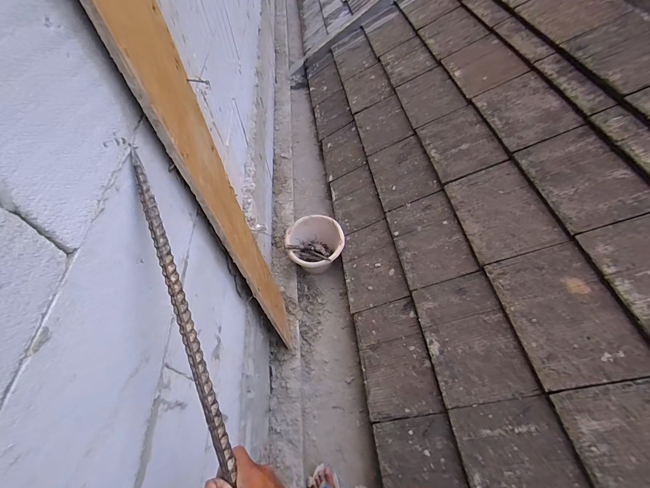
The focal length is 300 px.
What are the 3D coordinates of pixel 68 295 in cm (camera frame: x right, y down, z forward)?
(-24.7, 4.9, 28.0)

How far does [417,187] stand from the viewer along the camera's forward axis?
4.457 ft

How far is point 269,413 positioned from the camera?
1130 mm

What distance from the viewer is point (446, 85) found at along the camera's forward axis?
153.3cm

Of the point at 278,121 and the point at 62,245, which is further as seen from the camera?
the point at 278,121

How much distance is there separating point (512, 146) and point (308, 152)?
1304 mm

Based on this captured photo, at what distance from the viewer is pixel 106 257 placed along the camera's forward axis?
33.2 centimetres

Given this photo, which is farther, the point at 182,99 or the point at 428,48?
the point at 428,48

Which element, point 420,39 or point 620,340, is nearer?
point 620,340

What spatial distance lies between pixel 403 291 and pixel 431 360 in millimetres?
277

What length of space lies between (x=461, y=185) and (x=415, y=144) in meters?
0.366

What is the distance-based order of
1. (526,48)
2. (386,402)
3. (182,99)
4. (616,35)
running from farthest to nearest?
(526,48) > (616,35) > (386,402) > (182,99)

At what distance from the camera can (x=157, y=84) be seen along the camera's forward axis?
1.431ft

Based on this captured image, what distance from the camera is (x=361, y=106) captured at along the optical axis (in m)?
1.829

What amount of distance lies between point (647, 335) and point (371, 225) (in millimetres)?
921

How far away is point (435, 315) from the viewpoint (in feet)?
3.461

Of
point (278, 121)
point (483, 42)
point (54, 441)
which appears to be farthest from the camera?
point (278, 121)

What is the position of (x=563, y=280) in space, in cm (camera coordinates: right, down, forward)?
(70.3, 10.9, 91.5)

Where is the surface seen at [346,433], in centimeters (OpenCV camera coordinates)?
(8.0, 73.9, 118.0)

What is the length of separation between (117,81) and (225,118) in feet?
1.920

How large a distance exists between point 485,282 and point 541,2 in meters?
1.432

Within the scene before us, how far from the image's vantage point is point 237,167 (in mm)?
1031

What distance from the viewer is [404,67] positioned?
1800 millimetres
